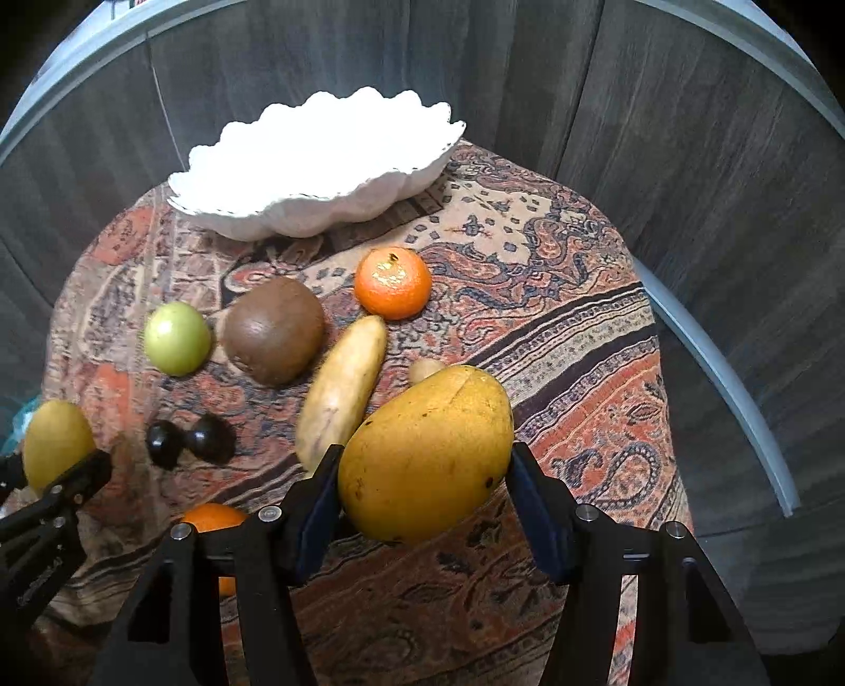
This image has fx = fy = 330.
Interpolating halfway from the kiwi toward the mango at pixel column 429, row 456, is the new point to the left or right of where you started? right
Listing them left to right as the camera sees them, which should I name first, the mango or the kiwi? the kiwi
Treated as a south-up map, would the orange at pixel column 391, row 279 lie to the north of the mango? no
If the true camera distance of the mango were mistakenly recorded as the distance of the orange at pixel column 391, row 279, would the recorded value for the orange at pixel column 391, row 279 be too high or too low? too low
